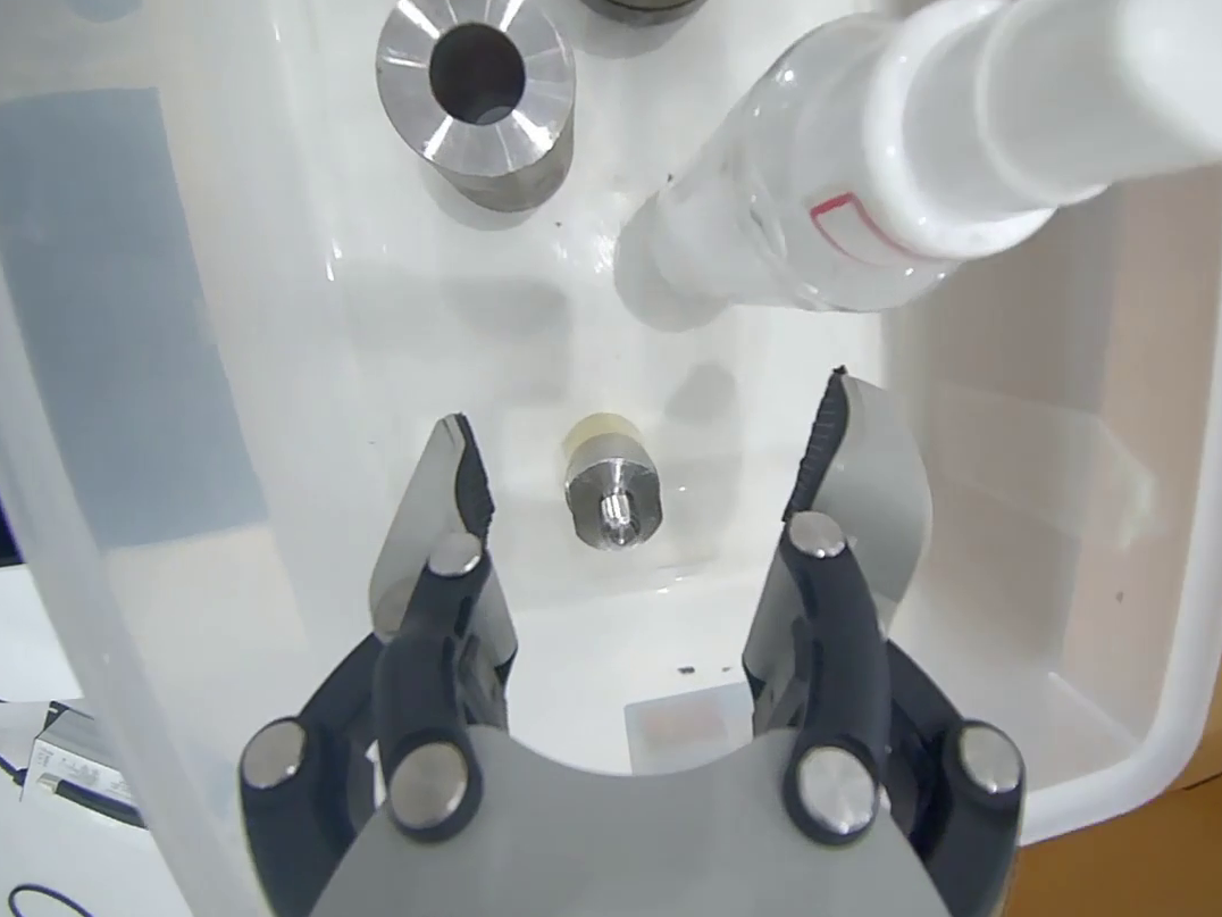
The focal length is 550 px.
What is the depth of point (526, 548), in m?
0.179
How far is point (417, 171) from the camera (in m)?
0.150
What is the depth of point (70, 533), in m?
0.068
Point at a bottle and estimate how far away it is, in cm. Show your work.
Pixel: (889, 153)
Edge pixels: (926, 6), (1024, 240)
Size in pixels = √((1024 − 926)² + (240 − 6)²) = 254 px
True size ≈ 2.5 cm
Distance = focal length × true size / size in pixels = 550 × 2.5 / 254 = 5.4 cm
